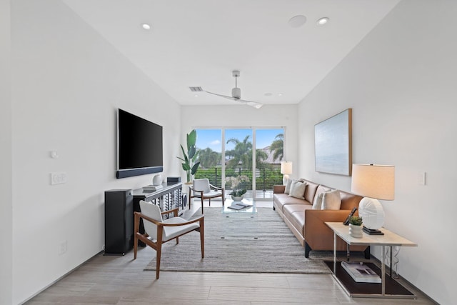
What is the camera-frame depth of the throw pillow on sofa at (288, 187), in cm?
517.2
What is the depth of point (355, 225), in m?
2.156
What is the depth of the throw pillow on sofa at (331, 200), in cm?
294.8
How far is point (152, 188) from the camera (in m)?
3.633
